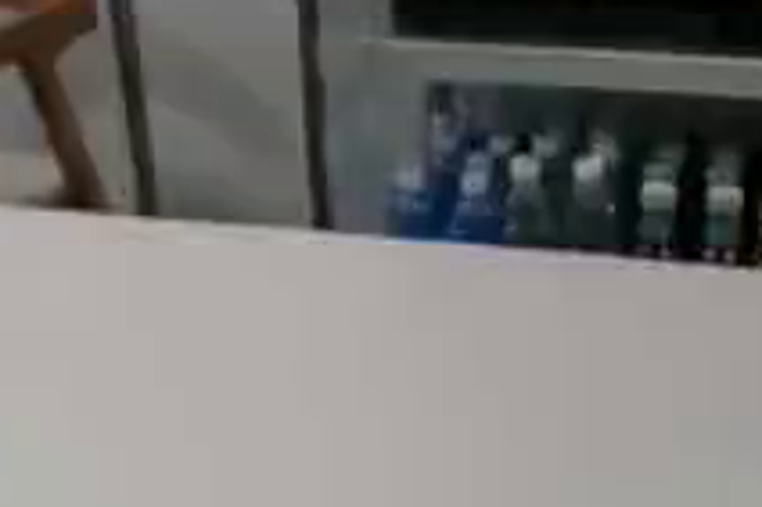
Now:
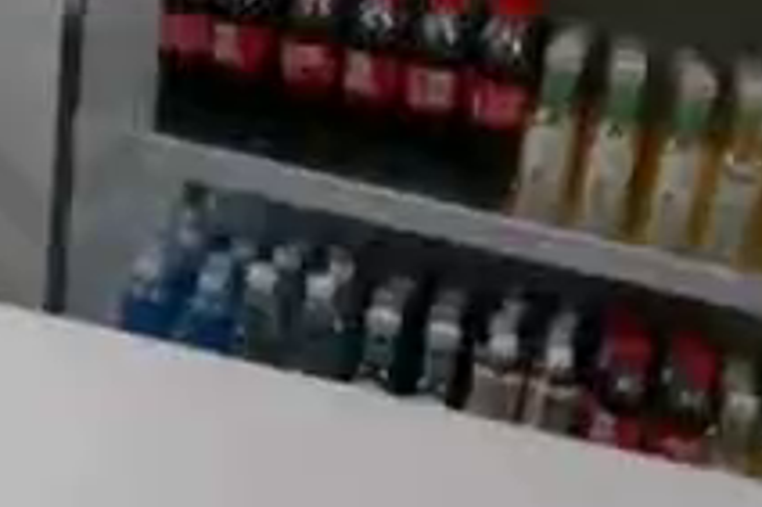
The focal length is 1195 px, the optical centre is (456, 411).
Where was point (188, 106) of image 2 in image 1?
[425, 2]
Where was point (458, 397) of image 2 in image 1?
[747, 262]
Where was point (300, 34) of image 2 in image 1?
out of view
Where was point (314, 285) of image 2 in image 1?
[580, 169]
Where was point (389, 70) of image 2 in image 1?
out of view
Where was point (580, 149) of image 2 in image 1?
out of view
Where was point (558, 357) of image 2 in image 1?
out of view
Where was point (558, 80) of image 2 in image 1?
out of view
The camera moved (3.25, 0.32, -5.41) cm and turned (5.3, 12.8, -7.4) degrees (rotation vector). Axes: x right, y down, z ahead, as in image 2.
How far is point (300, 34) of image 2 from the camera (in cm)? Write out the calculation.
In image 1: out of view, so can't triangulate
Estimated depth ≈ 132.2 cm
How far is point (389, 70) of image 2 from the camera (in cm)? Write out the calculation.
In image 1: out of view, so can't triangulate
Estimated depth ≈ 131.6 cm
